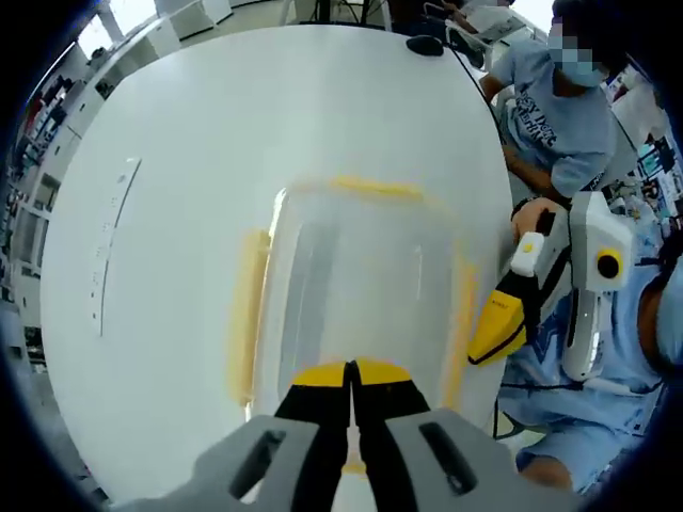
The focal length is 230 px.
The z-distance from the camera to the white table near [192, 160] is 22cm.
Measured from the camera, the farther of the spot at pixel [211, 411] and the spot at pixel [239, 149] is the spot at pixel [239, 149].
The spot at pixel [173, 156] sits 22cm from the camera.
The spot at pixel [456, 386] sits 18cm from the camera.
